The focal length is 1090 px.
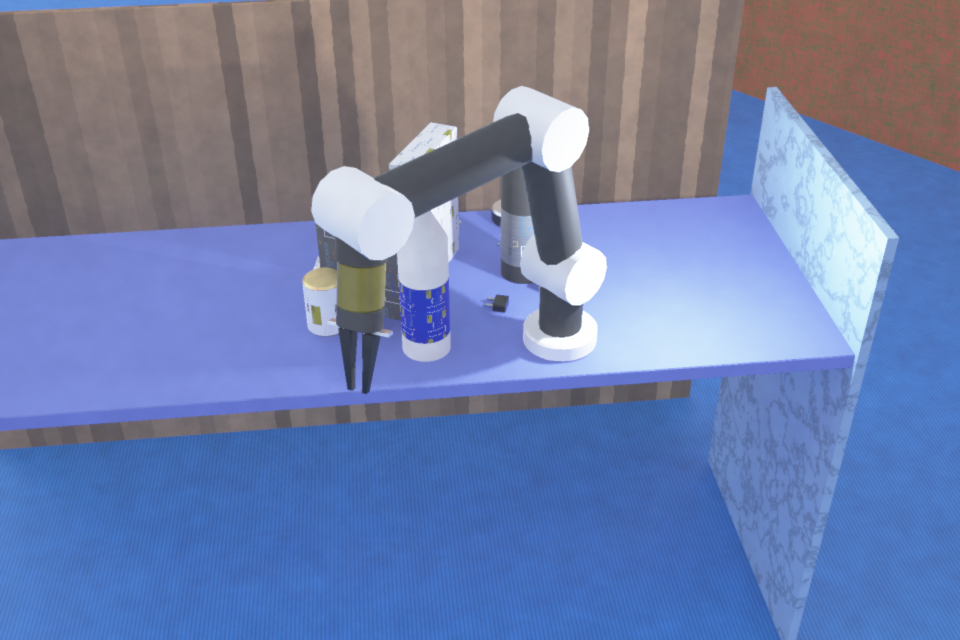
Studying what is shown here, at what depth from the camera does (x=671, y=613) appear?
2.52m

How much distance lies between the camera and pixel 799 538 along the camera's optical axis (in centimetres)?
229.7

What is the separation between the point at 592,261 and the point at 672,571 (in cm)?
107.0

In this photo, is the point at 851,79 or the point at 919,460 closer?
the point at 919,460

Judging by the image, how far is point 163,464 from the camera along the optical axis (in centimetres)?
293.2

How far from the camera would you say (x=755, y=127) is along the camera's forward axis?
4.59 m

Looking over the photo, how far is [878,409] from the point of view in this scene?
122.06 inches

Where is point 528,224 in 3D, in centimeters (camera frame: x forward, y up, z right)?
(207.3, 18.2, 9.3)

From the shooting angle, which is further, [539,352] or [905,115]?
[905,115]

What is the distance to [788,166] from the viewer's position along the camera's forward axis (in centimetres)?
221.7

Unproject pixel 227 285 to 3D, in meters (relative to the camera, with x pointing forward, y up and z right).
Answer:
(2.155, 0.068, -0.501)

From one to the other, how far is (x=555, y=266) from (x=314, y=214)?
464 millimetres

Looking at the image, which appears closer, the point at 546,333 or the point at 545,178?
the point at 545,178

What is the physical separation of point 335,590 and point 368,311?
1193 mm

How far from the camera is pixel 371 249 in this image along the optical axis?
1540 millimetres

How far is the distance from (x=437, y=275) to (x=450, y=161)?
0.995ft

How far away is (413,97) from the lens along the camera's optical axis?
2516mm
